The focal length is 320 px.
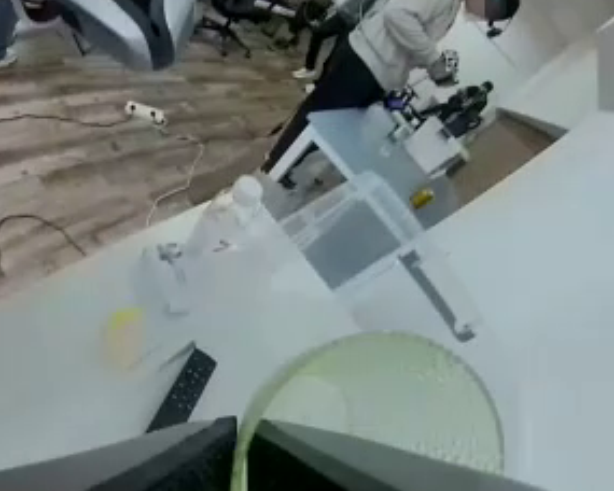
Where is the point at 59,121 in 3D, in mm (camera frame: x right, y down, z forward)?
(-1217, -659, 1306)

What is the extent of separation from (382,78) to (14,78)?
6.303 feet

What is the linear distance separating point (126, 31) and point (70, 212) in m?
1.348

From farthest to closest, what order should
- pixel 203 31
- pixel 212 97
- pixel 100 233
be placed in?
pixel 203 31, pixel 212 97, pixel 100 233

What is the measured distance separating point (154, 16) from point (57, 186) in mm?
1428

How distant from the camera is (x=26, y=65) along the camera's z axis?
132.0 cm

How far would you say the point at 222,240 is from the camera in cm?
48.0

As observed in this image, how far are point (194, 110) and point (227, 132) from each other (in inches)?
10.44

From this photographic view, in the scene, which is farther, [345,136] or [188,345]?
[345,136]

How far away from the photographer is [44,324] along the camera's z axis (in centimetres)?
32.3

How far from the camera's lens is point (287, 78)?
334.0 cm

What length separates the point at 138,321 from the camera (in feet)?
1.352

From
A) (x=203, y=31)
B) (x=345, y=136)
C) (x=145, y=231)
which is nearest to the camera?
(x=145, y=231)

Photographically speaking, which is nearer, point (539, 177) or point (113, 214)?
point (539, 177)

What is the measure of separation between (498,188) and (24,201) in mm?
1686

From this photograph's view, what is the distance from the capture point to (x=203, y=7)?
3110 millimetres

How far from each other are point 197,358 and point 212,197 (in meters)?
1.410

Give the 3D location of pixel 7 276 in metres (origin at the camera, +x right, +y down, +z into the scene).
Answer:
(-1.043, 0.097, 0.849)

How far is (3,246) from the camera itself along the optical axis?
0.881 m

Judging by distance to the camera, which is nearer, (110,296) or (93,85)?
(110,296)

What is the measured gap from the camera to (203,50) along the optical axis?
2.603 meters

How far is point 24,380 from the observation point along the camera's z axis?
0.904 ft

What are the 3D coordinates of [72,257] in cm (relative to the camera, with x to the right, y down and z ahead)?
(-89.6, 3.5, 105.0)
